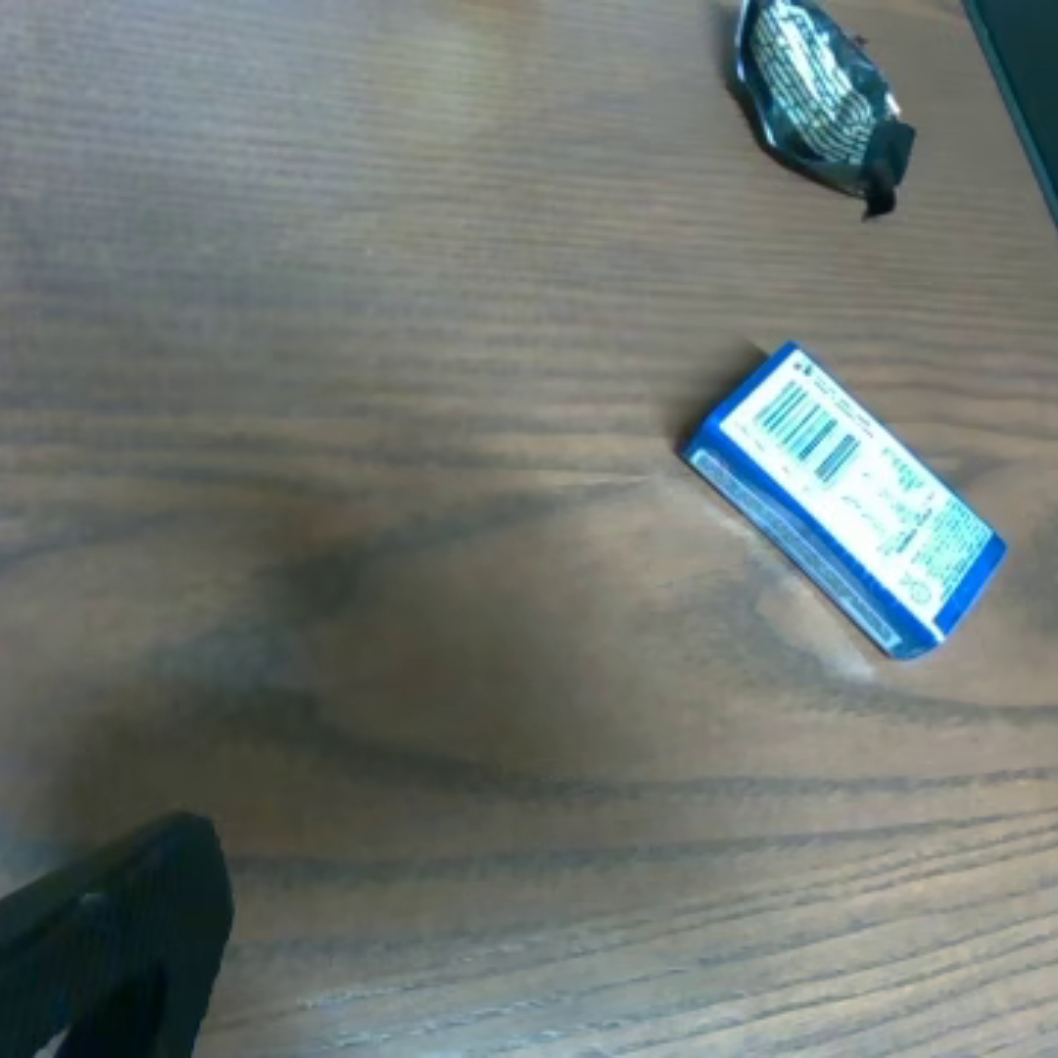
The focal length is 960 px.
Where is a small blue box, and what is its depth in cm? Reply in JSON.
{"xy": [797, 454], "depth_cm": 22.7}
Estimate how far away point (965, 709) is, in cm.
24.3
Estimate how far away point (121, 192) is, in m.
0.219
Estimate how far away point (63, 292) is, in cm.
20.6
